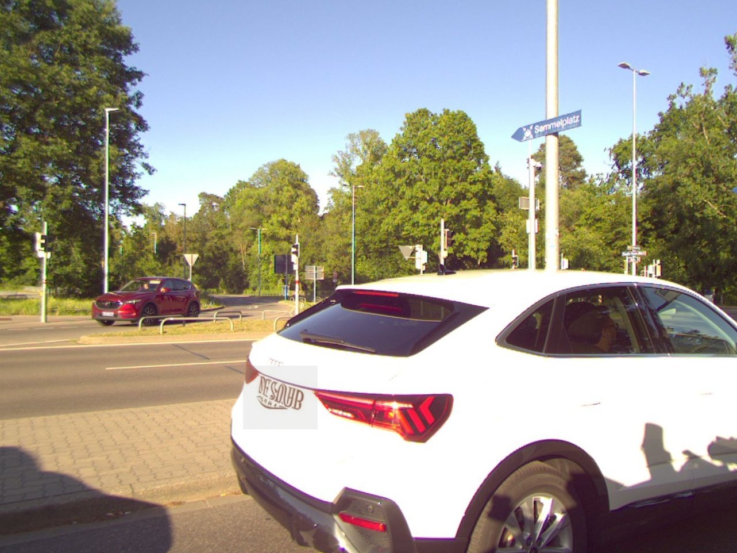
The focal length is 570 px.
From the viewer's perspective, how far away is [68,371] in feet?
26.6

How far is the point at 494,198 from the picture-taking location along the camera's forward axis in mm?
79782

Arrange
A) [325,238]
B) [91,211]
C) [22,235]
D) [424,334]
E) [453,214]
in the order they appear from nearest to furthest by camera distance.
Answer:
[424,334], [91,211], [22,235], [453,214], [325,238]

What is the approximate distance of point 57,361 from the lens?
8.99m

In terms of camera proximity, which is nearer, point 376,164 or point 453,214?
point 453,214

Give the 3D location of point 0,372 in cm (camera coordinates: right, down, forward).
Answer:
(-532, 133, 788)

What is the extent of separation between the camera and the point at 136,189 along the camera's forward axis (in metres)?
37.9

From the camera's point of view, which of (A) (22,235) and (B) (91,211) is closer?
(B) (91,211)

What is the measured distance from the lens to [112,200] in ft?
125

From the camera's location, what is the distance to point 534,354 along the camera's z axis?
2597mm

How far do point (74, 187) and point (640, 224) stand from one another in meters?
60.3

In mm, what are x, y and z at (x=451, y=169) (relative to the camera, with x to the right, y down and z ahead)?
(8930, -11104, 62079)

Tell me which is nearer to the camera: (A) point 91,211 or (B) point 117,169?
(B) point 117,169

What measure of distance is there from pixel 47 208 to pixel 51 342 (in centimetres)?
1666

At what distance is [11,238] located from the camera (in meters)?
37.9

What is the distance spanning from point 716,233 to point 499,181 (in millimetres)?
31431

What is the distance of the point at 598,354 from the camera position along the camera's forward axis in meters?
2.86

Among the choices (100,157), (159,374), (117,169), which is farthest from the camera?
(117,169)

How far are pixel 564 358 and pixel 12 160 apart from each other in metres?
32.9

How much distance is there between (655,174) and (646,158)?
33.7 ft

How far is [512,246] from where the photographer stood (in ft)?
215

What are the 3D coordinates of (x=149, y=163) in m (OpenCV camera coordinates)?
(-14.12, -7.00, 35.67)

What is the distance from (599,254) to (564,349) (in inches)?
2480
